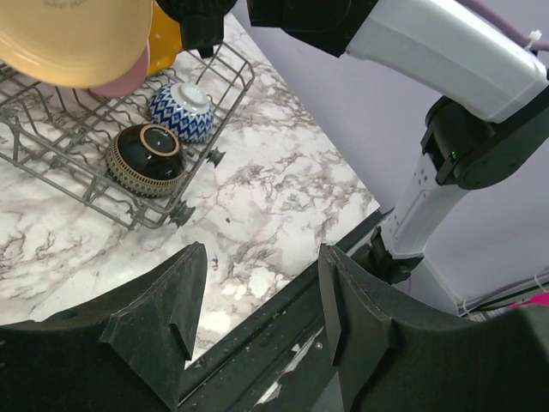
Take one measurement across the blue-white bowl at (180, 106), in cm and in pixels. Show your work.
True size ≈ 10.5 cm
Opposite edges: (157, 91), (211, 128)
Size in pixels = sqrt((211 - 157)^2 + (128 - 91)^2) = 65 px
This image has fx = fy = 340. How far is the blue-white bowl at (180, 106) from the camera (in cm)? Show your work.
Distance from the camera = focal length * true size / size in pixels = 340 * 10.5 / 65 = 54.9 cm
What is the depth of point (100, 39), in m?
0.365
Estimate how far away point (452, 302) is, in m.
0.822
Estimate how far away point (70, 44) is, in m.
0.365
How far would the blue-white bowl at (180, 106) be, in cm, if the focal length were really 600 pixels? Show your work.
Distance from the camera = focal length * true size / size in pixels = 600 * 10.5 / 65 = 96.9 cm
